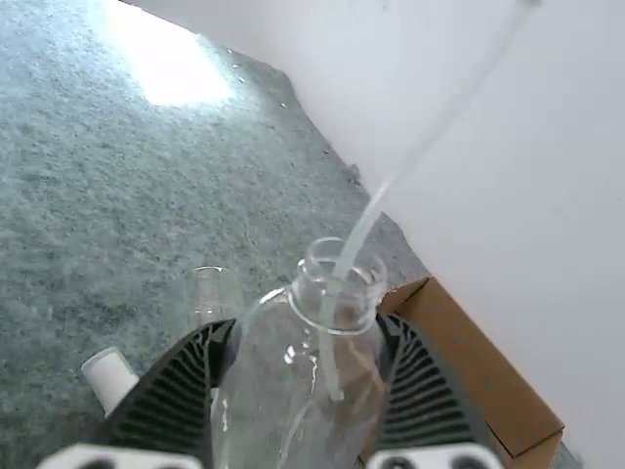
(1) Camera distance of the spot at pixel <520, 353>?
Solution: 50.9 centimeters, roughly.
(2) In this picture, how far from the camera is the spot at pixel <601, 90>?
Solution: Around 42.7 centimeters.
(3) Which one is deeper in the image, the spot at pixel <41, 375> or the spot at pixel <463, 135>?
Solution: I'd go with the spot at pixel <463, 135>.
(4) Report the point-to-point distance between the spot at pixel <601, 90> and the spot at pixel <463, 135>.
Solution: Just about 14.5 centimeters.
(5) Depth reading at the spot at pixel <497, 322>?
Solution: 52.2 centimeters.
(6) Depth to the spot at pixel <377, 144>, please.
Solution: The spot at pixel <377, 144> sits about 61.4 centimeters away.
